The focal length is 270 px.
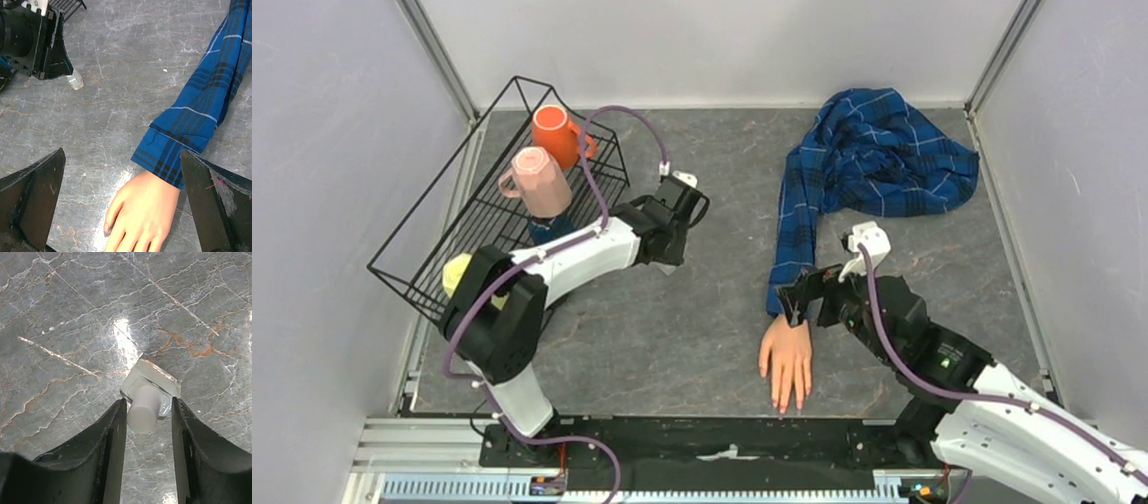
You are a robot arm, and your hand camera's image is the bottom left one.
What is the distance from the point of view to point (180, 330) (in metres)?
0.182

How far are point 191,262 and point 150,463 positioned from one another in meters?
0.152

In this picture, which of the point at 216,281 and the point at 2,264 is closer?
the point at 216,281

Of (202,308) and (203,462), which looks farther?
(202,308)

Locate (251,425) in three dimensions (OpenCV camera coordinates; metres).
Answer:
(0.092, 0.035, 0.193)

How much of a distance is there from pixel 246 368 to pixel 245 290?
5.2cm

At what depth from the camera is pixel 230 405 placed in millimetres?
191

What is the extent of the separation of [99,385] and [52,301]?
6.7cm

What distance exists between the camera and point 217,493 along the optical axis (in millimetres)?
49

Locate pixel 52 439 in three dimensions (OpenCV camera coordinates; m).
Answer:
(-0.059, 0.050, 0.228)

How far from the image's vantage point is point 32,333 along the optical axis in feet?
0.668

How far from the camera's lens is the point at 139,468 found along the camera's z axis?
0.221 meters

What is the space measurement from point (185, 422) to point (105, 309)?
0.111 m

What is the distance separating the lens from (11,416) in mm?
229

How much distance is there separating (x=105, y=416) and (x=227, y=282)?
0.385 ft

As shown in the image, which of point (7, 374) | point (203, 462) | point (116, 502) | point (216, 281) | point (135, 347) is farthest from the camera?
point (7, 374)

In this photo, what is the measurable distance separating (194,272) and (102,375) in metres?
0.096

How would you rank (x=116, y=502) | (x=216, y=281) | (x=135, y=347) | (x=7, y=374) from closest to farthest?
(x=116, y=502), (x=216, y=281), (x=135, y=347), (x=7, y=374)

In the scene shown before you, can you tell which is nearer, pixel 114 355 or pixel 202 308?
pixel 202 308

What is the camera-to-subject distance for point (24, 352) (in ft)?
0.687

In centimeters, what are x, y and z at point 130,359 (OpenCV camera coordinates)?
(0.4, -1.3, 19.6)

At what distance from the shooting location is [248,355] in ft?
0.586

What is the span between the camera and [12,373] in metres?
0.217
